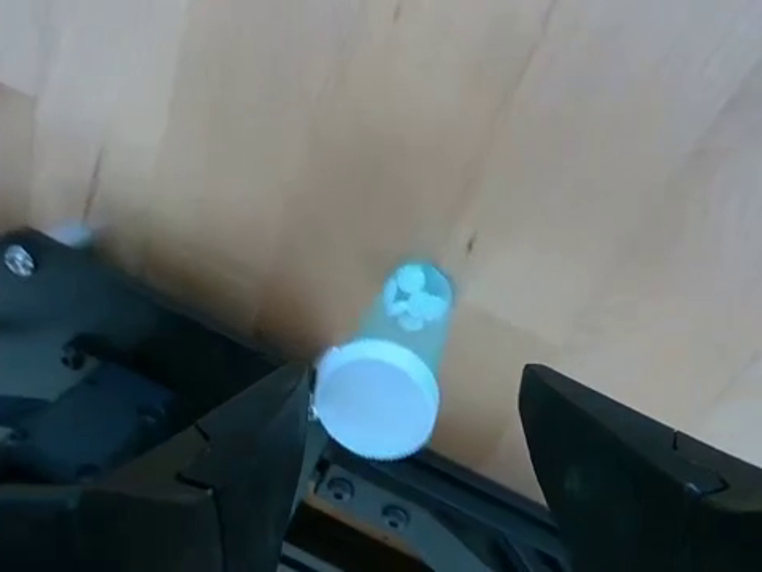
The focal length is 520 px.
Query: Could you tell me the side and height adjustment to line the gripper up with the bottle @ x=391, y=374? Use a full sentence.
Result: Centering the claw on the bottle @ x=391, y=374 means moving it 0.004 m to the left and 0.001 m up.
